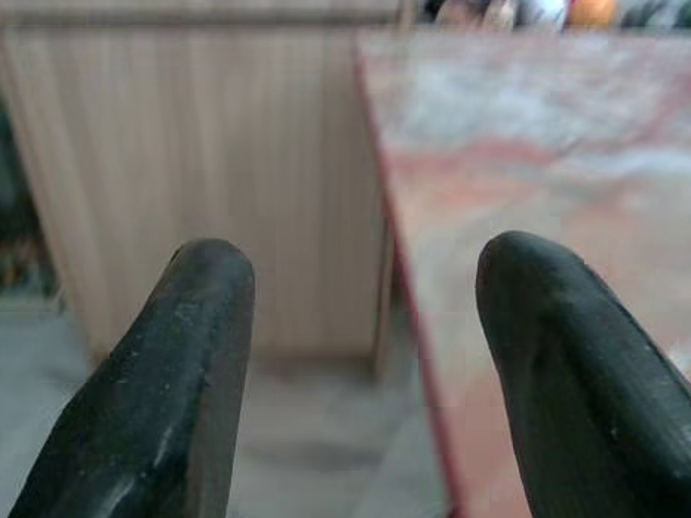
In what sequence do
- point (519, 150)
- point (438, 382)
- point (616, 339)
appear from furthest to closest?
point (519, 150)
point (438, 382)
point (616, 339)

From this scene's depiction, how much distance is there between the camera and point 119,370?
0.064 meters

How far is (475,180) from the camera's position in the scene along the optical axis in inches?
15.16

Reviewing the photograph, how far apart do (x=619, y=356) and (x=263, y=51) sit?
84.1cm

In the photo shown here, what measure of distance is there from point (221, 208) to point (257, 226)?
0.066m

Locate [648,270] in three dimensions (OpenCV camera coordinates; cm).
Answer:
(15.3, 0.6, 30.5)

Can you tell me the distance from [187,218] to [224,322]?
945 millimetres

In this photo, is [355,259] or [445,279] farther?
[355,259]

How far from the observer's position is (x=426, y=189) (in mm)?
374

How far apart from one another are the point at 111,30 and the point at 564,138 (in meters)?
0.651

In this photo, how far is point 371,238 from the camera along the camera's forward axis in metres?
1.028

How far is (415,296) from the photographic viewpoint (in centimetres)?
28.3

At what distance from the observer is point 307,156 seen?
92.9 cm

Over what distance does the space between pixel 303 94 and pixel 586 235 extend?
61.8cm

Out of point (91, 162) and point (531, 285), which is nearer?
point (531, 285)

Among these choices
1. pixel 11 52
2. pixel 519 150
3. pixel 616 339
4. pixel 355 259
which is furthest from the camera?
pixel 355 259

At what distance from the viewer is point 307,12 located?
31.84 inches

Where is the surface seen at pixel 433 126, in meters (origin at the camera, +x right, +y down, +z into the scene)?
(0.068, -0.102, 0.459)

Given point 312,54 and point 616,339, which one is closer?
point 616,339

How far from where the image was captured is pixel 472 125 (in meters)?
0.464

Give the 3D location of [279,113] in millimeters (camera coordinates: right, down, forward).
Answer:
(-99, -219, 889)

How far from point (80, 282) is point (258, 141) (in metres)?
0.434

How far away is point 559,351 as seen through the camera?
7.3 cm
